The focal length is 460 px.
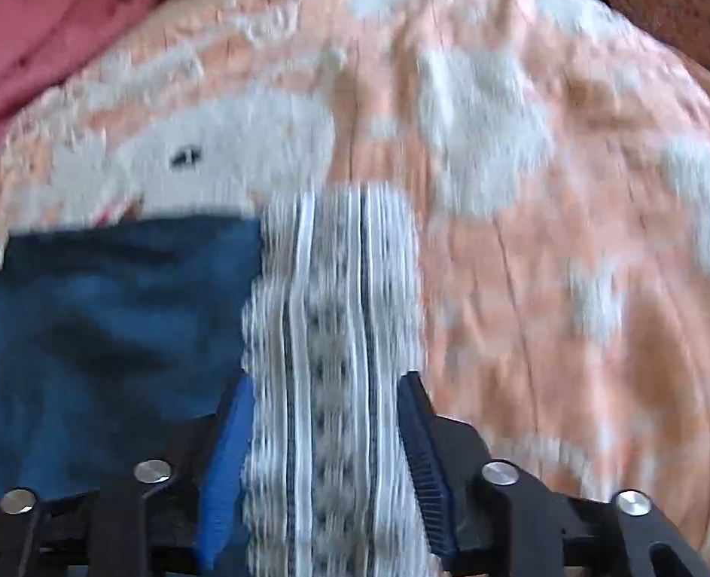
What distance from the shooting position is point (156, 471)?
0.07m

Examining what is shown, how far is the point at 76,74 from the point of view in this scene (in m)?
0.74

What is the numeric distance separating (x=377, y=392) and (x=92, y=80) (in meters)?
0.67

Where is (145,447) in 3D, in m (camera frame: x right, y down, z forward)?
(-0.097, 0.075, 0.192)

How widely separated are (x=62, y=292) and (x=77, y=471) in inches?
4.83

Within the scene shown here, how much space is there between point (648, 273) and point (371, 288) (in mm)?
131

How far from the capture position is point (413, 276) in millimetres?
207

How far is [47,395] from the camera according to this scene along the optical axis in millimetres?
219

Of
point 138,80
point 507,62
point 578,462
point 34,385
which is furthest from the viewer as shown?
point 138,80

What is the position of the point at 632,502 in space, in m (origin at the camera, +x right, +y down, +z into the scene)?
(0.050, 0.039, 0.066)

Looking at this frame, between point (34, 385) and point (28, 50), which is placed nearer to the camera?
point (34, 385)

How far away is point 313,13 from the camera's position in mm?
483

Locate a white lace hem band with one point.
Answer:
[336,377]

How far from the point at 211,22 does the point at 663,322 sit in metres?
0.68

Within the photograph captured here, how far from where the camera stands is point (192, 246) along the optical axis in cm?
25.3

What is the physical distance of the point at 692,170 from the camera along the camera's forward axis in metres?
0.21

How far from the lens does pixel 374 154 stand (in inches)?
10.71

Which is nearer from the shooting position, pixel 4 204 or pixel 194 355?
pixel 194 355
